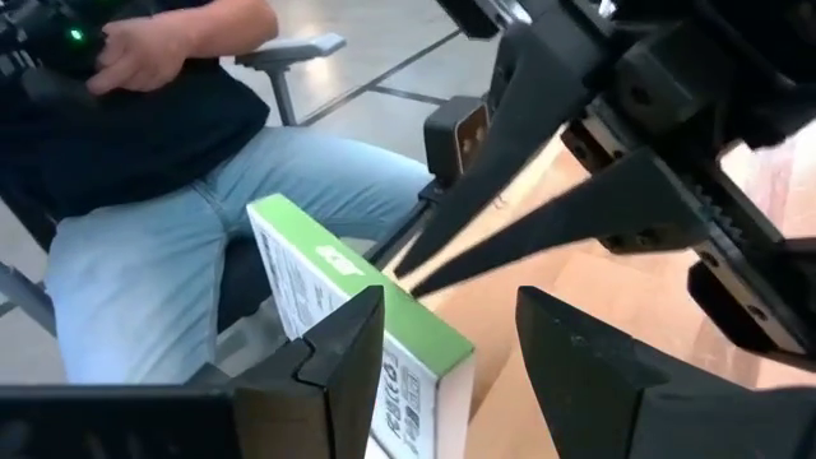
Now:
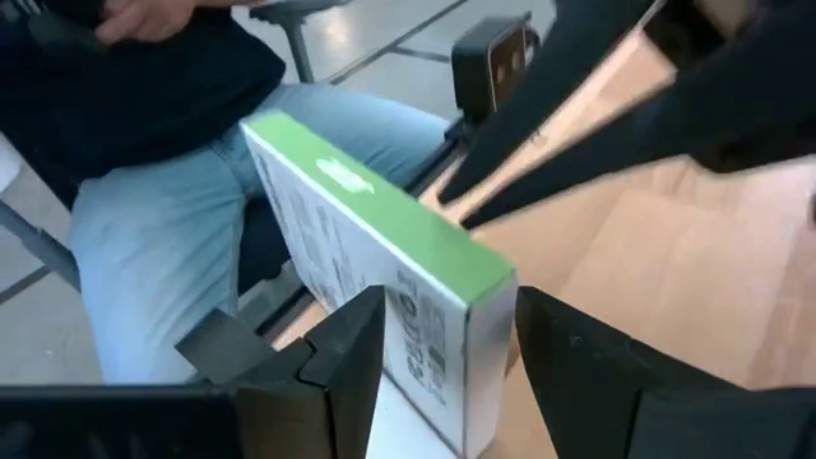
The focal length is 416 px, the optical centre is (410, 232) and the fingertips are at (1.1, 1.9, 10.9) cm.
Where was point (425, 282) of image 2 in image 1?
[405, 356]
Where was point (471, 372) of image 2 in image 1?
[439, 429]
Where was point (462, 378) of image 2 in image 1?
[432, 433]
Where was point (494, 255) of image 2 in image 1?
[457, 337]
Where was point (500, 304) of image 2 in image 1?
[462, 376]
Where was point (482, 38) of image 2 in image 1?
[451, 116]
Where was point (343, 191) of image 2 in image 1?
[337, 274]
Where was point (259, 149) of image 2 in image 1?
[261, 229]
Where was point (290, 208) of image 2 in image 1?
[286, 278]
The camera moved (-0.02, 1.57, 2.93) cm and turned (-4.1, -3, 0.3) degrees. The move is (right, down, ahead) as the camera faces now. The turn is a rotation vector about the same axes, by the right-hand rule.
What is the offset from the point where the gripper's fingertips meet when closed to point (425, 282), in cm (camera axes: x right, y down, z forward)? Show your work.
Match in image 1: (405, 356)
Lens distortion: small
With the camera's turn undone = (405, 356) rotated by (4.1, 3, -0.3) degrees = (427, 324)
Parallax in y = 324 - 282 = 42 px
Pixels from centre = 324 - 232 = 92 px
Depth = (focal length * move down - pixels from centre * move ahead) / parallax = (416 * 1.57 - 92 * 2.93) / 42 = (653.12 - 269.56) / 42 = 383.56 / 42 = 9.1 cm
Right of the camera = (x - centre x) * depth / focal length = (425 - 410) * 9.1 / 416 = 0.3 cm
Down from the camera = (y - centre y) * depth / focal length = (282 - 232) * 9.1 / 416 = 1.1 cm
Offset = (right, down, depth) - fingertips = (0.3, 1.1, 9.1) - (1.1, 1.9, 10.9) = (-0.8, -0.8, -1.8) cm
Between the fingers? maybe
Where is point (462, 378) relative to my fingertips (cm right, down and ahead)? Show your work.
Match in image 1: (432, 433)
Lens distortion: small, but the parallax is too slight for a reliable depth
Depth: about 10.1 cm
Right of the camera = (x - centre x) * depth / focal length = (462 - 410) * 10.1 / 416 = 1.3 cm
Down from the camera = (y - centre y) * depth / focal length = (378 - 232) * 10.1 / 416 = 3.5 cm
Offset = (right, down, depth) - fingertips = (1.3, 3.5, 10.1) - (1.1, 1.9, 10.9) = (0.2, 1.6, -0.8) cm
Between the fingers? maybe
